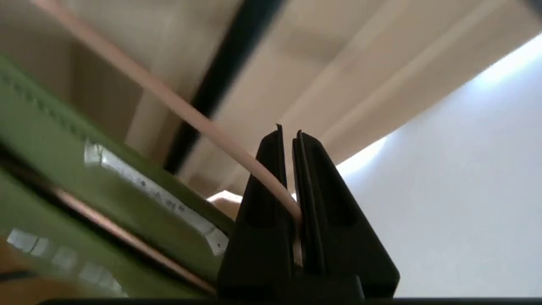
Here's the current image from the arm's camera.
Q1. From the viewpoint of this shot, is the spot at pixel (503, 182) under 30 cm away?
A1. no

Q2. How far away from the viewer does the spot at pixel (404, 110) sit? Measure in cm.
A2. From the lens, the spot at pixel (404, 110) is about 82.9 cm away.

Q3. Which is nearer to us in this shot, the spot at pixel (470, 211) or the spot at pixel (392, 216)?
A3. Of the spot at pixel (470, 211) and the spot at pixel (392, 216), the lower depth value goes to the spot at pixel (470, 211).

